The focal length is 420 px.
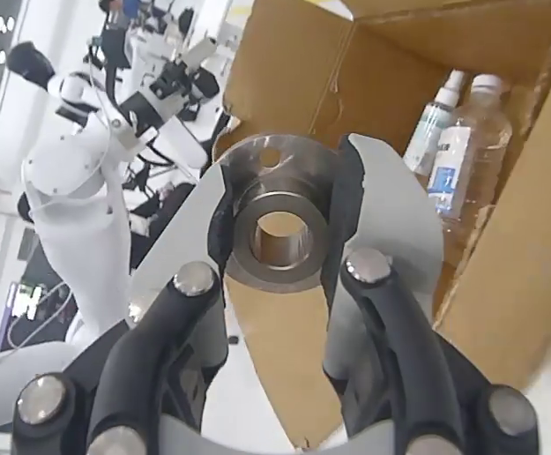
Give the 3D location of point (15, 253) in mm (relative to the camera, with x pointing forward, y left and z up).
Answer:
(6895, 4218, -432)

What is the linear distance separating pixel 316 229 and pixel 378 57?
34.7cm

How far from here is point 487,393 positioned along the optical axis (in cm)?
7.5

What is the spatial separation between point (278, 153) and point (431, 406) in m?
0.08

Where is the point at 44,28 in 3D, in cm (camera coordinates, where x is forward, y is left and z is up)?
(610.6, 355.8, 298.9)

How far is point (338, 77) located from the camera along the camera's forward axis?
1.334 feet

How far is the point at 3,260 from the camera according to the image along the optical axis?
271.27 inches

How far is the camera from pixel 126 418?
0.07 meters

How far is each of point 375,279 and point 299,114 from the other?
35.0cm

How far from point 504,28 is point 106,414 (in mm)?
345

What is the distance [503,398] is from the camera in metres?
0.07

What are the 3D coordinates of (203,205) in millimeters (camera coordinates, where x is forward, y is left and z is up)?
(107, 19, 5)

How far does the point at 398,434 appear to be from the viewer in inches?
2.63

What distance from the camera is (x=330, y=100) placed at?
0.41m

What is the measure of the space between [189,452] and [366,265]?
0.04 m

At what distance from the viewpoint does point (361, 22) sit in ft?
1.28

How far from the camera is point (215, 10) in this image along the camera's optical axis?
2.31m
